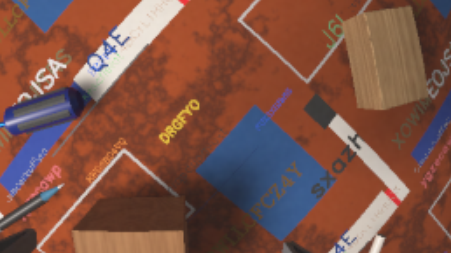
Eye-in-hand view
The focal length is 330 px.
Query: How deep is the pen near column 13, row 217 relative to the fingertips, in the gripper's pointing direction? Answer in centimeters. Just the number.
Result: 6
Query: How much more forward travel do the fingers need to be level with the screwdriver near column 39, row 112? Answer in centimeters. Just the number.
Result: 5
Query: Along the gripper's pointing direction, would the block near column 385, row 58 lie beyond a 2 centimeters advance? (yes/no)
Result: Yes
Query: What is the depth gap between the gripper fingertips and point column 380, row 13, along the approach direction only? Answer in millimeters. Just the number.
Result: 39
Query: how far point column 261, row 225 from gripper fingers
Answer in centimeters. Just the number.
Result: 9
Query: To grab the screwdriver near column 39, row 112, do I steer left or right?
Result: left
